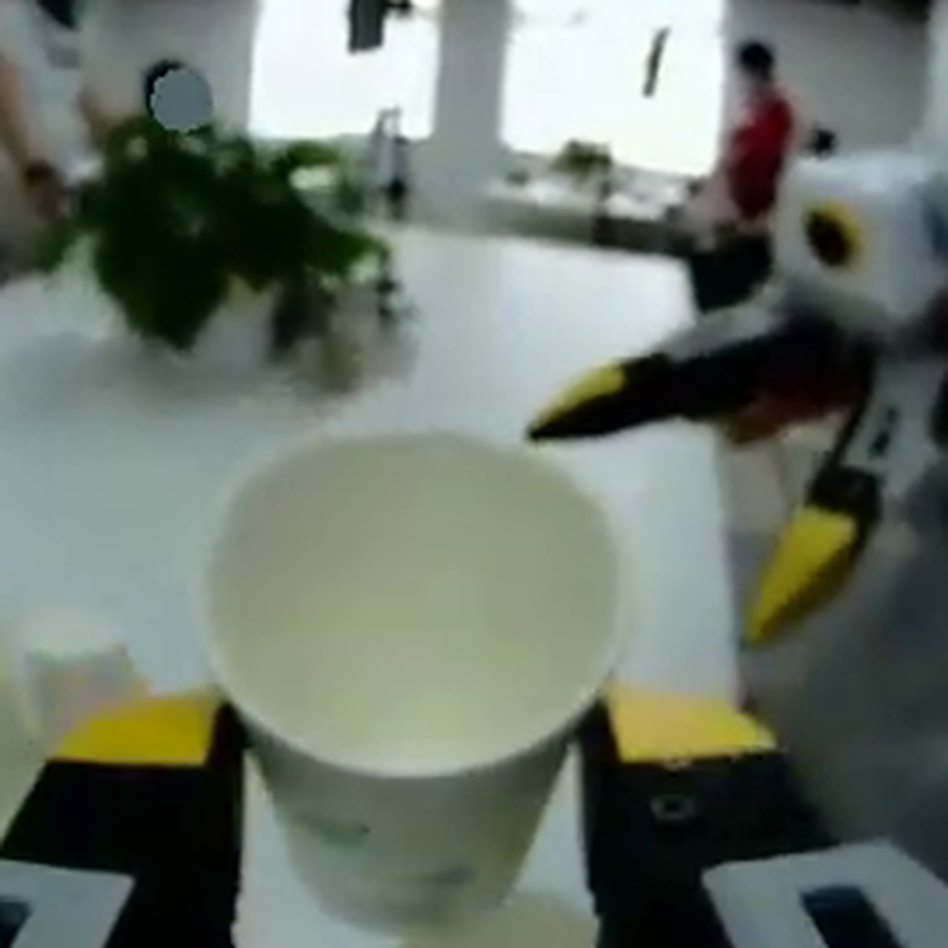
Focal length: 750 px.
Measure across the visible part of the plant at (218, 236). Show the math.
Actual size ≈ 21.9 cm
Edges: (202, 328), (236, 135)
Size in pixels = √((236 - 202)² + (328 - 135)²) = 196 px
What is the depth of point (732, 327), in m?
0.30
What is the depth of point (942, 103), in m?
3.71
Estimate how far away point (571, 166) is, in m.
4.29
